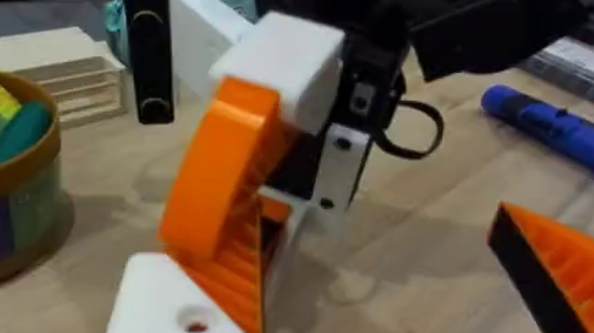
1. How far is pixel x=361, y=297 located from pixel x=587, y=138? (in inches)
Just about 14.3 inches.
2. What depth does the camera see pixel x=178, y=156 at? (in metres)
0.475 metres.
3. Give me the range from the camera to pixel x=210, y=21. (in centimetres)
It's about 27.4 centimetres away.
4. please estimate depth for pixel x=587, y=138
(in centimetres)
Approximately 57.9 centimetres.
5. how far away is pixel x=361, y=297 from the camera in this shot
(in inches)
Around 14.6 inches.
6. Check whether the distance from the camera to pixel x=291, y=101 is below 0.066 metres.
No
